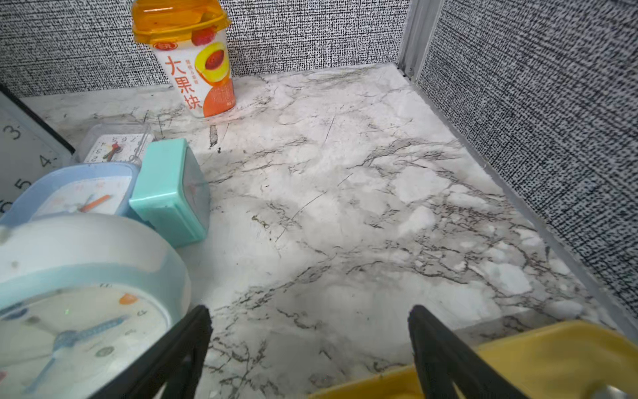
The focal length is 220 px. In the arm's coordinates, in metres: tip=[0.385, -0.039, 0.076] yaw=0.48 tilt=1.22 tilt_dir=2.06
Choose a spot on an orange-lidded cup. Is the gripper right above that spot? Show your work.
Orange-lidded cup: pixel (193, 58)
Where the gripper would land: (314, 352)
Gap right in the image ≈ -0.130 m
Gap up in the image ≈ 0.239 m
Image right, in the arm's axes = (cos(yaw), sin(yaw)) = (cos(0.48), sin(0.48)) = (0.887, 0.462)
Image up, in the arm's axes = (-sin(yaw), cos(yaw)) = (-0.462, 0.887)
Move = gap right × image right + gap up × image up = -0.130 × (0.887, 0.462) + 0.239 × (-0.462, 0.887) = (-0.226, 0.152) m
Target = tip + move = (0.385, -0.039) + (-0.226, 0.152) = (0.159, 0.113) m
Length of the move = √((-0.226)² + 0.152²) = 0.272 m
Lined up (within 0.02 m)? 0.272 ≥ 0.02, so no
